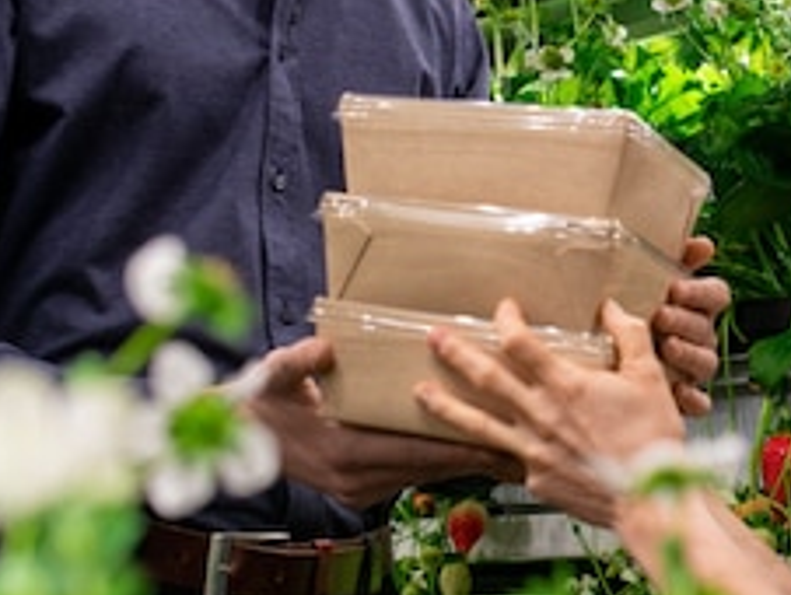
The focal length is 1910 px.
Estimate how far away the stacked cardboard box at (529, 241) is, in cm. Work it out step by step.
Edge pixels: (318, 213), (701, 213)
Physical size ≈ 25.1 cm
Size in the image = 701 - 318 = 383 px
Distance from the camera = focal length · physical size / size in the image = 1910 · 25.1 / 383 = 125.2 cm
